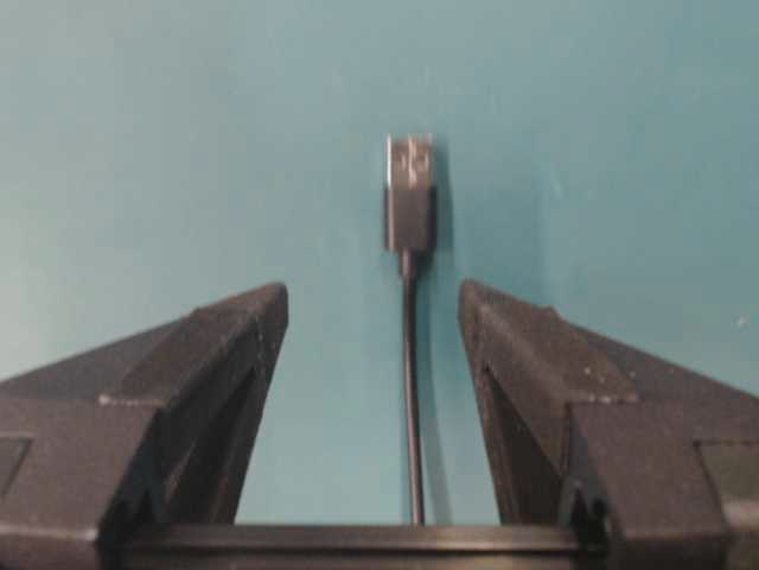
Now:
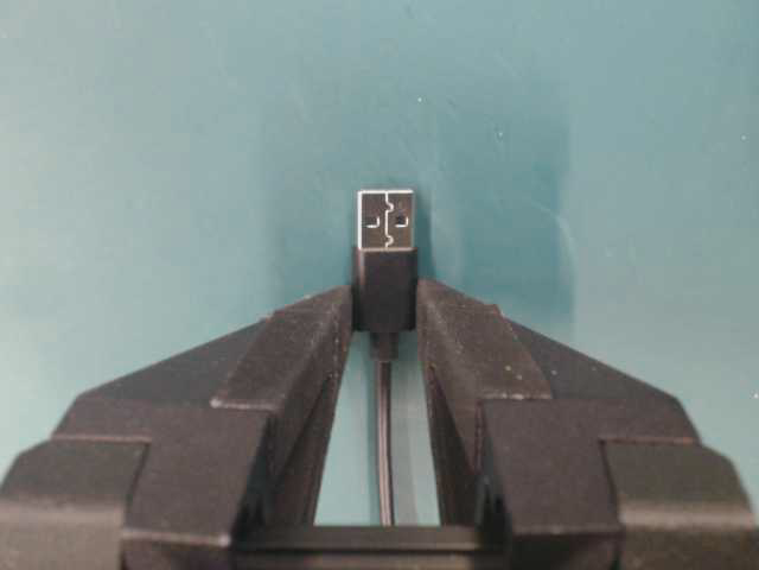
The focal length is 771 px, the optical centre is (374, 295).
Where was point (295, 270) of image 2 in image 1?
[340, 212]
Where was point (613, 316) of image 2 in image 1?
[599, 250]
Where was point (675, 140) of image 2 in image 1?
[632, 105]
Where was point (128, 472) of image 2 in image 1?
on the gripper
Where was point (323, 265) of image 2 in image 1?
[361, 208]
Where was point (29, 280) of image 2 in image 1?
[134, 227]
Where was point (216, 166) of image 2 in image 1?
[280, 135]
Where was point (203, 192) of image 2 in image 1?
[270, 154]
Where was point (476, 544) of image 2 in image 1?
on the gripper
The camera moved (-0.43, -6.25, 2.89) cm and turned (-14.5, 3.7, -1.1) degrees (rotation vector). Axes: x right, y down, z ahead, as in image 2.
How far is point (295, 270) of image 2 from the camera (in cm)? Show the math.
Same point in image 1: (340, 212)
Lens distortion: small
With the camera's turn undone = (340, 212) rotated by (14.5, -3.7, 1.1) degrees = (290, 2)
Shift in y = 2 - 270 = -268 px
Pixels from centre = 2 - 295 = -293 px
Depth = (focal length · move down - pixels from centre · move ahead) / shift = (771 · (-6.25) - (-293) · 2.89) / (-268) = (-4818.75 - (-846.77)) / (-268) = -3971.98 / (-268) = 14.8 cm
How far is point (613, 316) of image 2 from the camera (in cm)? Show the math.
Same point in image 1: (599, 250)
Lens distortion: small
With the camera's turn undone = (599, 250) rotated by (14.5, -3.7, 1.1) degrees = (558, 53)
Shift in y = 53 - 316 = -263 px
Pixels from centre = 53 - 295 = -242 px
Depth = (focal length · move down - pixels from centre · move ahead) / shift = (771 · (-6.25) - (-242) · 2.89) / (-263) = (-4818.75 - (-699.38)) / (-263) = -4119.37 / (-263) = 15.7 cm
